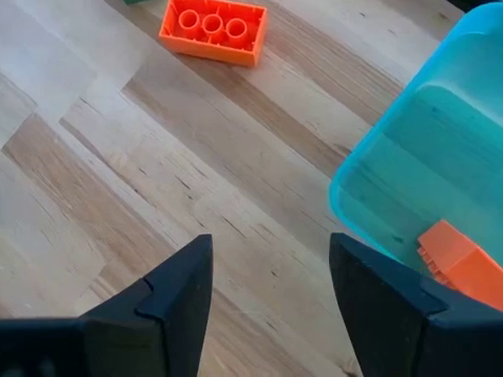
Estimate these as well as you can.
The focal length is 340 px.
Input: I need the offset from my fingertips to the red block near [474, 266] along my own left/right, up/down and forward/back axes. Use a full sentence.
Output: Relative to the gripper's fingertips, the red block near [474, 266] is positioned 3.7 in right, 1.2 in down and 1.4 in forward.
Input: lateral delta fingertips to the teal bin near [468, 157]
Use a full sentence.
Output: The lateral move that lines the hand up with the teal bin near [468, 157] is 5.2 in right.
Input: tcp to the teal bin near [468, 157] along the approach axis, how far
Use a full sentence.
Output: The approach-axis offset between the TCP and the teal bin near [468, 157] is 4.5 in.
